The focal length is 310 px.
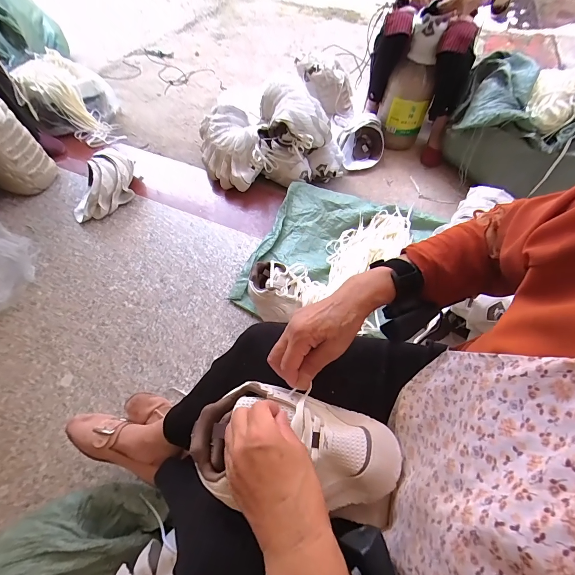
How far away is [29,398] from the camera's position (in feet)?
2.62

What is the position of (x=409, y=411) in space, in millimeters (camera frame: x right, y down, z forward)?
(132, 134, 338)

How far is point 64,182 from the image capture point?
122.0 cm

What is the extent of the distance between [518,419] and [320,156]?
1.13 metres

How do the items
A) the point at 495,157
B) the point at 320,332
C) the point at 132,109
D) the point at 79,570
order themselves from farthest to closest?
1. the point at 132,109
2. the point at 495,157
3. the point at 79,570
4. the point at 320,332

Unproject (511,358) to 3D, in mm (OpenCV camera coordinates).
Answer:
(166, 53, 232)

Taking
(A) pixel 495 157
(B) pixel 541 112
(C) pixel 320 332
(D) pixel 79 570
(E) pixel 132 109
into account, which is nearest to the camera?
(C) pixel 320 332

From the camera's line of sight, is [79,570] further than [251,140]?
No

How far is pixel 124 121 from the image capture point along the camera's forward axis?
1484 millimetres

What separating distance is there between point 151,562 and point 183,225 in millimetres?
895

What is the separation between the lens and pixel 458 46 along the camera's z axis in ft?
3.69

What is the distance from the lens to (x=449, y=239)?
1.187 ft

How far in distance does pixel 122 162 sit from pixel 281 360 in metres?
1.08

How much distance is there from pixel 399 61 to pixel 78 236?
55.34 inches

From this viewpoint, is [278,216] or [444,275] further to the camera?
[278,216]

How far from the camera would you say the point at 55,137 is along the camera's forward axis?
132.0 cm

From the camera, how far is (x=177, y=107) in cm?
156.7

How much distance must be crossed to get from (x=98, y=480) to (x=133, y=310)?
43.0cm

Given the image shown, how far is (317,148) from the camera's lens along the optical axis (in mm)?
1176

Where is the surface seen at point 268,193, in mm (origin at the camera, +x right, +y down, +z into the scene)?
(-73, -359, 1191)

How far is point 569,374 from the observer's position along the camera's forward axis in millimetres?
184

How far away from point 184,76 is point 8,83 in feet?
3.07

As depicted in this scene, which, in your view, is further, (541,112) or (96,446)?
(541,112)
